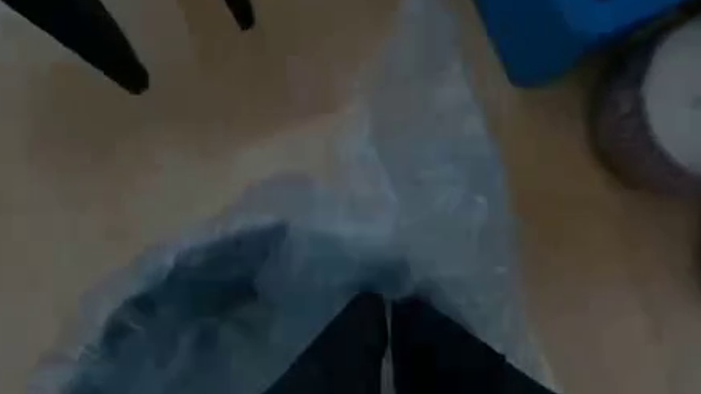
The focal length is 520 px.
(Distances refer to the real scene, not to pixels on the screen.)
**Let me check the distance from the spot at [332, 120] to the spot at [154, 83].**
7.0 cm

**Let me check the distance from the spot at [213, 31] to the spot at [542, 93].**
13.2 cm

**Let me check the distance from the spot at [329, 358] to the spot at [361, 99].**
14.6 cm

**Which is closer: the spot at [329, 358], the spot at [213, 31]?**
the spot at [329, 358]

**How much distance separates the camera from the spot at [114, 3]?**
20.0 cm

**Does the gap between the lens and the spot at [361, 99] exceed 40 cm? Answer yes or no.**
no

